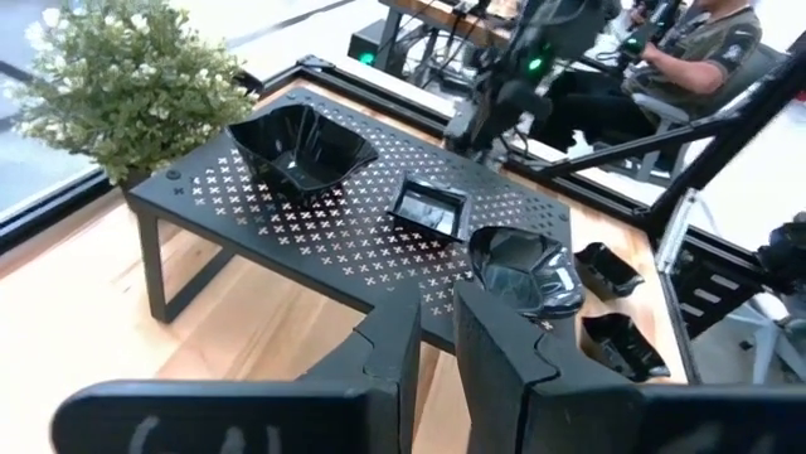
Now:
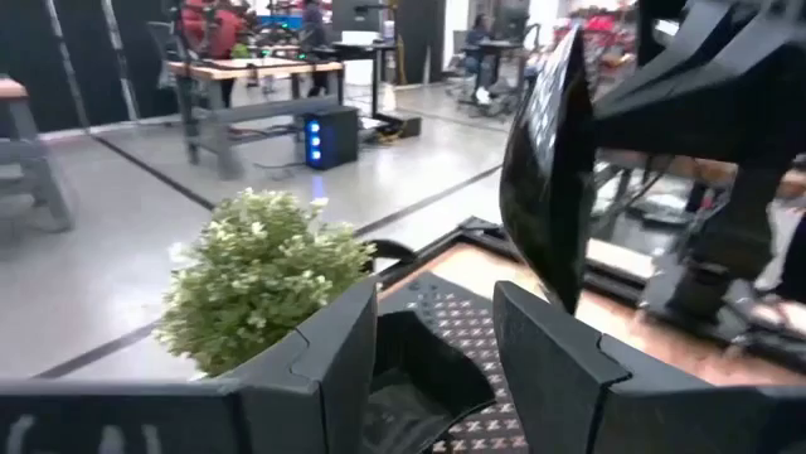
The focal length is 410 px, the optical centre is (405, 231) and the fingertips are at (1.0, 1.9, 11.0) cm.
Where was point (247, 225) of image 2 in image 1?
[126, 16]
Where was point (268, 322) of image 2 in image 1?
[170, 114]
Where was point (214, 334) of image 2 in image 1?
[108, 125]
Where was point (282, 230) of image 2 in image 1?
[164, 27]
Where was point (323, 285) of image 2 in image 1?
[218, 85]
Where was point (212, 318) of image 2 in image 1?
[106, 109]
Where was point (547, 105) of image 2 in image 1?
out of view
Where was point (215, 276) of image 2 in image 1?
[106, 66]
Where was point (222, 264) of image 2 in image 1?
[108, 55]
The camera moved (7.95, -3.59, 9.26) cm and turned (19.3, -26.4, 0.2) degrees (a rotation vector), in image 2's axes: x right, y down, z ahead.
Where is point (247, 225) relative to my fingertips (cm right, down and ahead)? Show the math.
Same point in image 1: (126, 16)
Lens distortion: small
With the camera's turn undone = (126, 16) rotated by (-19.3, 26.4, -0.2) degrees = (362, 192)
Disparity in x = 362 - 247 = 115 px
Pixels from centre = 362 - 405 = -43 px
Depth = (focal length × move right - pixels from centre × move ahead) / disparity = (410 × 7.95 - (-43) × 9.26) / 115 = (3259.5 - (-398.18)) / 115 = 3657.68 / 115 = 31.8 cm
Right of the camera = (x - centre x) × depth / focal length = (247 - 405) × 31.8 / 410 = -12.3 cm
Down from the camera = (y - centre y) × depth / focal length = (225 - 231) × 31.8 / 410 = -0.5 cm
From the fingertips = (right, down, depth) - fingertips = (-12.3, -0.5, 31.8) - (1.0, 1.9, 11.0) = (-13.3, -2.4, 20.8) cm
Is that point where the fingertips would close? no
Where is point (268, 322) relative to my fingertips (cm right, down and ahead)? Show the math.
Same point in image 1: (170, 114)
Lens distortion: small
With the camera's turn undone = (170, 114) rotated by (-19.3, 26.4, -0.2) degrees = (385, 263)
Disparity in x = 385 - 268 = 117 px
Pixels from centre = 385 - 405 = -20 px
Depth = (focal length × move right - pixels from centre × move ahead) / disparity = (410 × 7.95 - (-20) × 9.26) / 117 = (3259.5 - (-185.2)) / 117 = 3444.7 / 117 = 29.4 cm
Right of the camera = (x - centre x) × depth / focal length = (268 - 405) × 29.4 / 410 = -9.8 cm
Down from the camera = (y - centre y) × depth / focal length = (322 - 231) × 29.4 / 410 = 6.5 cm
From the fingertips = (right, down, depth) - fingertips = (-9.8, 6.5, 29.4) - (1.0, 1.9, 11.0) = (-10.8, 4.6, 18.4) cm
Is that point where the fingertips would close? no
